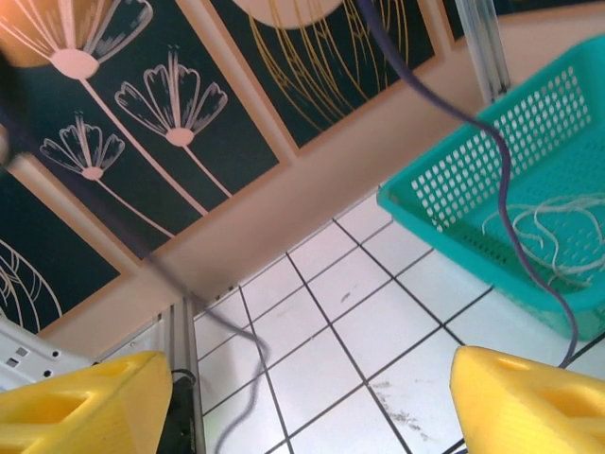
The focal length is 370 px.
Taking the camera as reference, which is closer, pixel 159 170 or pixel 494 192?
pixel 494 192

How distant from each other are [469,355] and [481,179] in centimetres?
43.7

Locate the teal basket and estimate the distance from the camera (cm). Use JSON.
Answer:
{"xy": [445, 180], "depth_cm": 45.6}

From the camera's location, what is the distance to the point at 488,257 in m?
0.414

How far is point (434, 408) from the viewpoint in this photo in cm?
33.2

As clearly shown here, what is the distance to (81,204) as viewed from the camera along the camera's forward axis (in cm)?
60.3

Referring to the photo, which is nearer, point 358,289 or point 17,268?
point 358,289

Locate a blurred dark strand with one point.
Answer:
(263, 353)

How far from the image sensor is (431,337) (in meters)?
0.387

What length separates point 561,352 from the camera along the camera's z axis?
1.026 ft

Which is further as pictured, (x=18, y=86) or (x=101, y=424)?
(x=18, y=86)

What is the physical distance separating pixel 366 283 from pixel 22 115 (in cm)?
54.4

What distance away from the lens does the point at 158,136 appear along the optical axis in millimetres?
599

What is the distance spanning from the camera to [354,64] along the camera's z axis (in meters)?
0.649

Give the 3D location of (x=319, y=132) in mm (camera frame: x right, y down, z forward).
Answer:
(30, -177, 676)

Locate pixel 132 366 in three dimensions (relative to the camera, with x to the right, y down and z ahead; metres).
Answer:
(-0.036, 0.029, 0.080)

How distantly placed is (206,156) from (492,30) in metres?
0.559

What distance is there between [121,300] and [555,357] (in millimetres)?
665

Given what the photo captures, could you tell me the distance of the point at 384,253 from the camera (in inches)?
20.47
